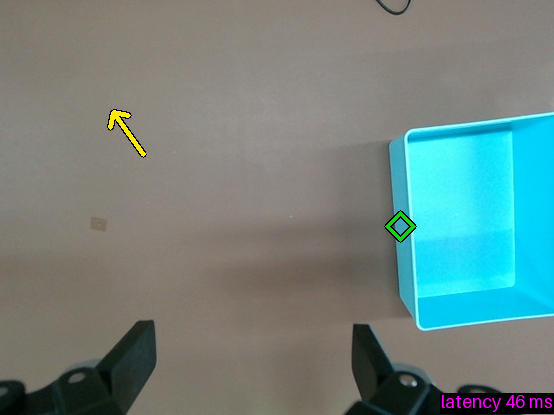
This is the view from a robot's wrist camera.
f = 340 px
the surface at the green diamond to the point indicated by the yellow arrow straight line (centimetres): 54.1
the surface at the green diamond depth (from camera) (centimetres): 58.1
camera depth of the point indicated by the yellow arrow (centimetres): 58.8
